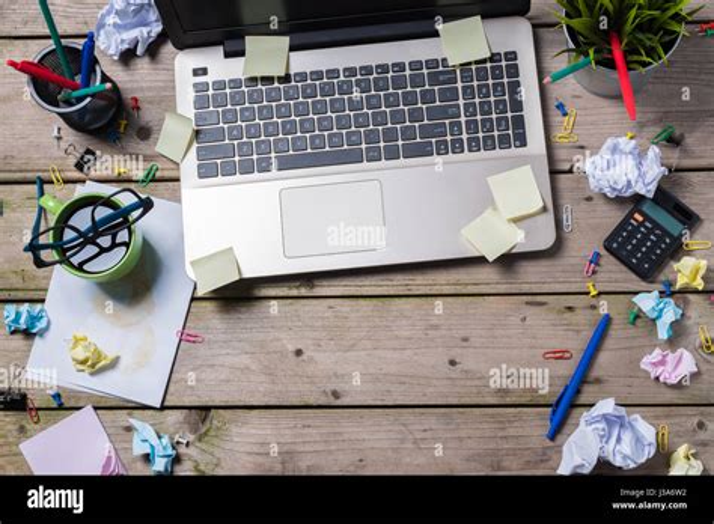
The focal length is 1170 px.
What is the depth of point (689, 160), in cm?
120.6
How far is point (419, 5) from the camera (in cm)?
117.1
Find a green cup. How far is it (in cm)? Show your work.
Location: (85, 213)
Edge pixels: (45, 194), (128, 271)
Size in the image = sqrt((128 - 45)**2 + (271 - 194)**2) = 113 px
Actual size ~ 11.3 cm
Distance from the camera = focal length * actual size / size in the image = 1170 * 11.3 / 113 = 117.0 cm
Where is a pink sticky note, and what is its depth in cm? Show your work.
Location: (73, 447)
Edge pixels: (20, 449), (113, 447)
Size in the image = sqrt((113 - 20)**2 + (449 - 447)**2) = 93 px
Actual size ~ 9.6 cm
Distance from the camera = focal length * actual size / size in the image = 1170 * 9.6 / 93 = 120.8 cm
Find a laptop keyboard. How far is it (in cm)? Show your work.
Location: (356, 115)
Edge pixels: (196, 133), (521, 100)
Size in the image = sqrt((521 - 196)**2 + (133 - 100)**2) = 327 px
Actual size ~ 33.3 cm
Distance from the camera = focal length * actual size / size in the image = 1170 * 33.3 / 327 = 119.1 cm
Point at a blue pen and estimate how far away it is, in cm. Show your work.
Location: (576, 378)
Edge pixels: (549, 438), (609, 313)
Size in the image = sqrt((609 - 549)**2 + (438 - 313)**2) = 139 px
Actual size ~ 13.9 cm
Distance from the camera = focal length * actual size / size in the image = 1170 * 13.9 / 139 = 117.0 cm
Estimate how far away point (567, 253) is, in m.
1.198
